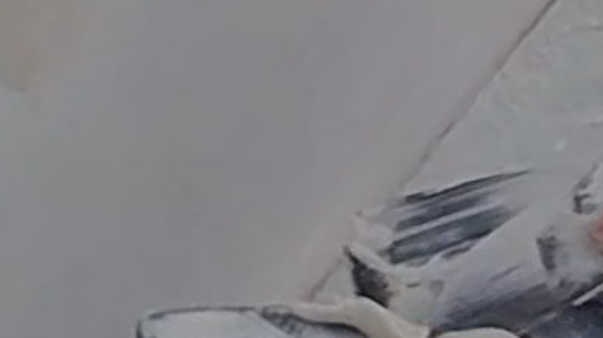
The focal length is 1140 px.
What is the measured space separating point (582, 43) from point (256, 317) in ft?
1.941

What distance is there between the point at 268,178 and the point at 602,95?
366 millimetres

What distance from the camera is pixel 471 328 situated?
273 mm

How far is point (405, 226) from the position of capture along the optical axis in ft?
0.946

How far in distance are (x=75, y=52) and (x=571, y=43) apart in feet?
1.764

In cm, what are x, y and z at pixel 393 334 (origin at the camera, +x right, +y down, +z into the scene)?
(2.2, 4.0, 27.0)

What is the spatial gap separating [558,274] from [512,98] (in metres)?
0.513

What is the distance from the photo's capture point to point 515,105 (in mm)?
779

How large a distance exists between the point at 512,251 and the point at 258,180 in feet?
0.748

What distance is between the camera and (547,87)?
0.790 m

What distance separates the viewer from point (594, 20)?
0.821 metres

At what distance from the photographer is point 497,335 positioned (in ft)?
0.870

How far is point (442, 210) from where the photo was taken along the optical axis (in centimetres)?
29.0

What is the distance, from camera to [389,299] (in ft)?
0.915

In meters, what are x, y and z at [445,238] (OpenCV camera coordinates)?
(0.036, 0.017, 0.285)

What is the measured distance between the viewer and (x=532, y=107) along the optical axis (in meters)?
0.779

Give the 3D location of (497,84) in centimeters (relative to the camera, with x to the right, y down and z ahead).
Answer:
(13.5, -5.8, 78.3)
